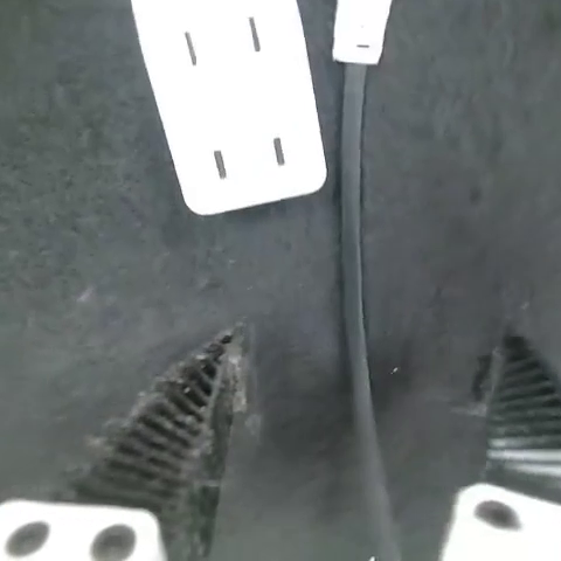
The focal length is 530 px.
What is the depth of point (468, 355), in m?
0.16
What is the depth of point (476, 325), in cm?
15.6
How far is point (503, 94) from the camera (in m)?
0.13
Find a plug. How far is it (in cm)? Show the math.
Location: (364, 28)
Endpoints: (335, 27), (384, 33)
Size in the image = √((384 − 335)² + (33 − 27)²) = 49 px
Actual size ≈ 1.2 cm
Depth = focal length × actual size / size in the image = 530 × 1.2 / 49 = 13.0 cm
